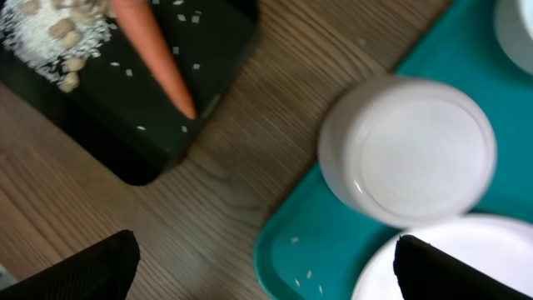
Relative to the gripper, the black tray at (x=117, y=102) is on the left.
The axial distance from the jaws to the black tray at (x=117, y=102) is 0.189 m.
The fingertips will meet the carrot at (x=136, y=19) after a gripper-frame move of 0.112 m to the left, 0.072 m up and 0.185 m forward.
The teal tray at (x=458, y=57) sits 0.214 m from the camera.
